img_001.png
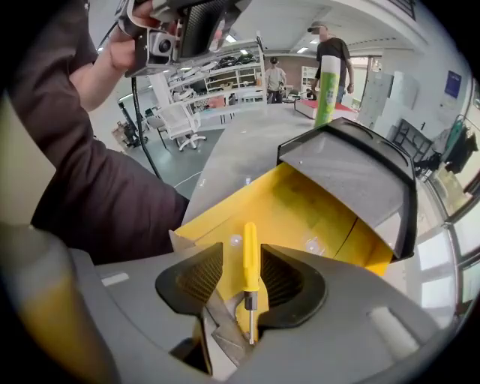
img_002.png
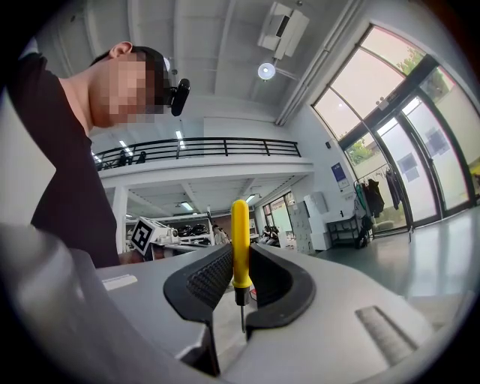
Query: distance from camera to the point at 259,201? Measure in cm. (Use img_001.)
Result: ~18.2 centimeters
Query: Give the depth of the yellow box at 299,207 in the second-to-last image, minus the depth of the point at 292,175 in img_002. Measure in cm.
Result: -388.9 centimeters
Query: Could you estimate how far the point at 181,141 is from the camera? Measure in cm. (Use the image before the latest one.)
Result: ~204.0 centimeters
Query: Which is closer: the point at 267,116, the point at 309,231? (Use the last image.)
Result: The point at 309,231
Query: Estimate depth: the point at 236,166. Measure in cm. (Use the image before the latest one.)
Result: ~25.7 centimeters
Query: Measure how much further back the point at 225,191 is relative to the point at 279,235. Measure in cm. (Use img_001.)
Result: ~6.8 centimeters
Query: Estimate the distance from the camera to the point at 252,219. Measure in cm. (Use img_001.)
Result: ~16.7 centimeters
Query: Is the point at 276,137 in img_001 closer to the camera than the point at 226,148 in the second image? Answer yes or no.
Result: Yes
